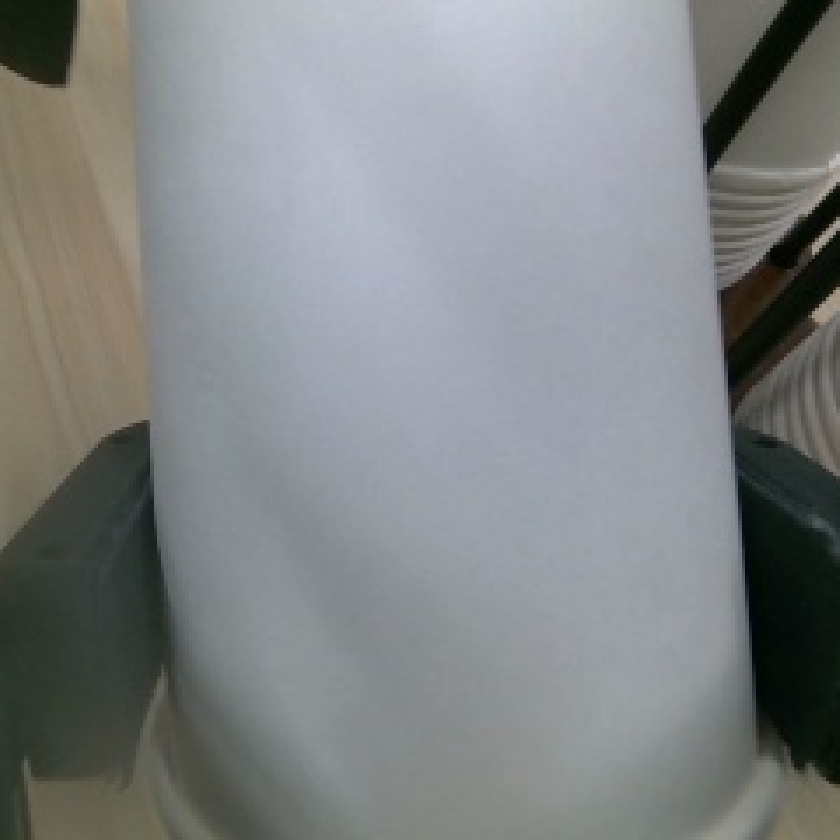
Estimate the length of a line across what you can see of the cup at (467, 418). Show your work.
Physical size ≈ 5.5 cm
Endpoints: (153, 430), (726, 409)
Size in pixels = √((726 − 153)² + (430 − 409)²) = 573 px
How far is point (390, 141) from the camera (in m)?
0.06
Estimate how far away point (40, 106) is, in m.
0.23
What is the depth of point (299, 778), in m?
0.07
